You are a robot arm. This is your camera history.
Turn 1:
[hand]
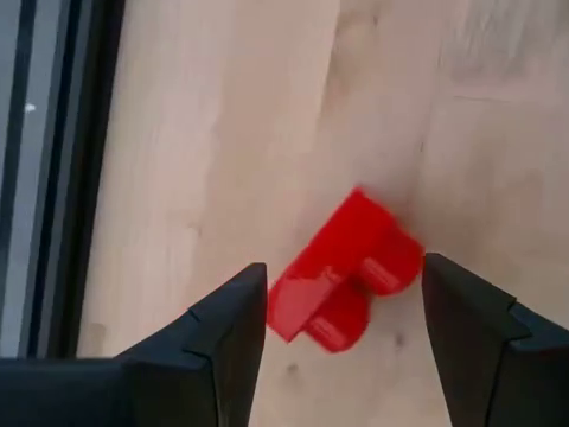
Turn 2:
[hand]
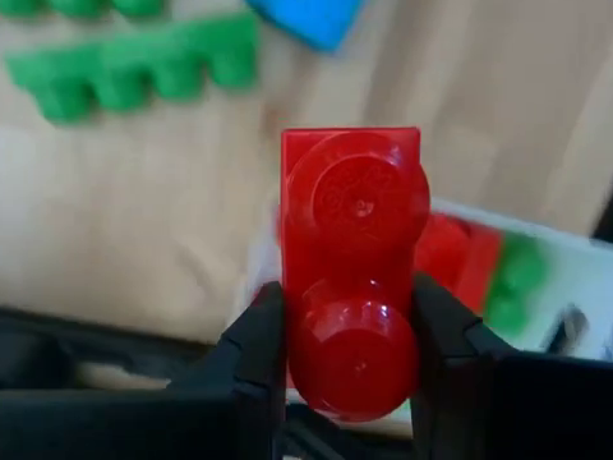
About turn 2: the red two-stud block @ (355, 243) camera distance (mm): 78
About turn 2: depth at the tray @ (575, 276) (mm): 237
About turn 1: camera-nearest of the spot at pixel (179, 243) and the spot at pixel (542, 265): spot at pixel (542, 265)
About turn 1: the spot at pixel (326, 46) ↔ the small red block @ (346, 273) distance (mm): 86
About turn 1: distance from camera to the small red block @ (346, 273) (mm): 124
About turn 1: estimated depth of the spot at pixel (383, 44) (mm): 141
